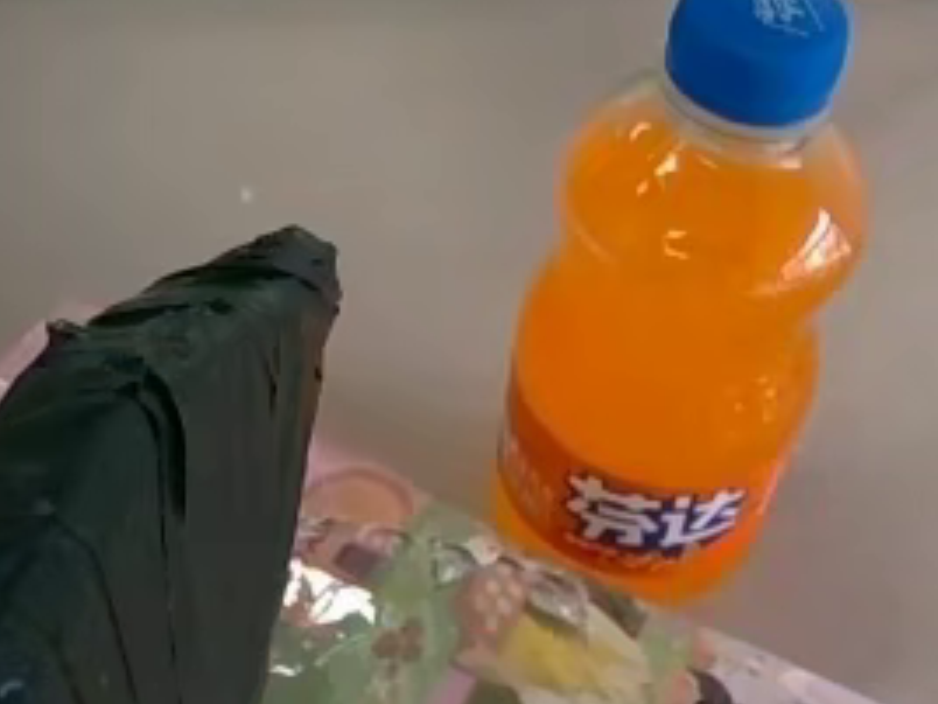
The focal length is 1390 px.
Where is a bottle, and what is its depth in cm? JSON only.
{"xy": [715, 197], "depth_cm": 22.9}
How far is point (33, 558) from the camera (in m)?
0.062
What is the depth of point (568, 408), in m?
0.256
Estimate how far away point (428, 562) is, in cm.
24.8
